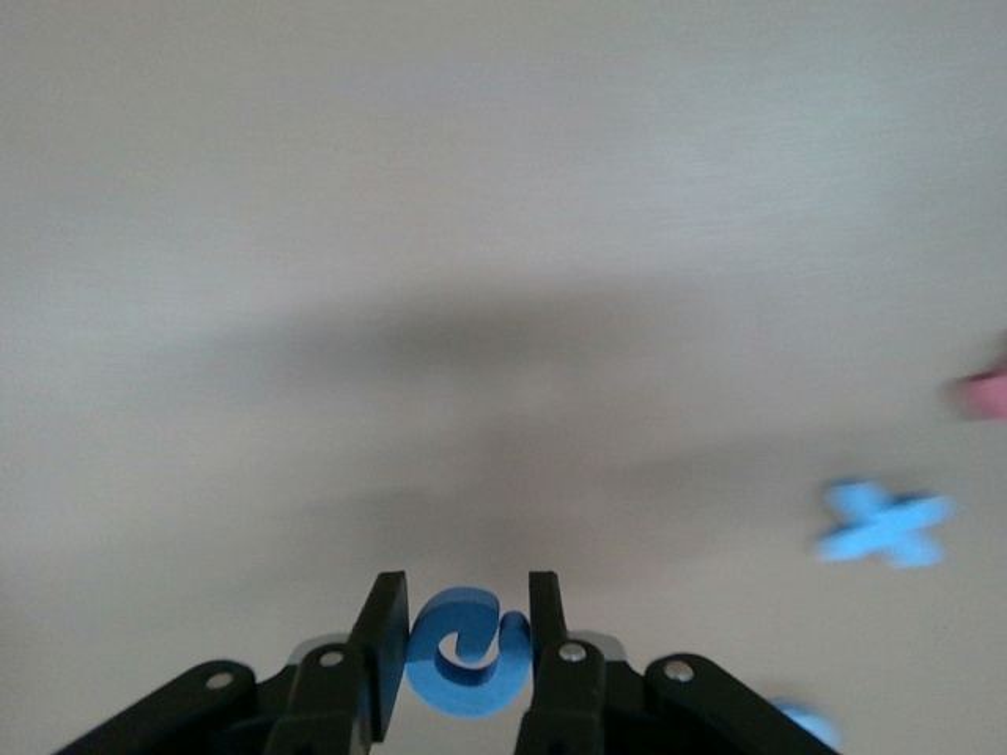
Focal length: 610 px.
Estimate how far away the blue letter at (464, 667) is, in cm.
14.4
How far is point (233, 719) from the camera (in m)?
0.10
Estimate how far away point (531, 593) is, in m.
0.14
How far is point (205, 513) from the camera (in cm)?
24.5
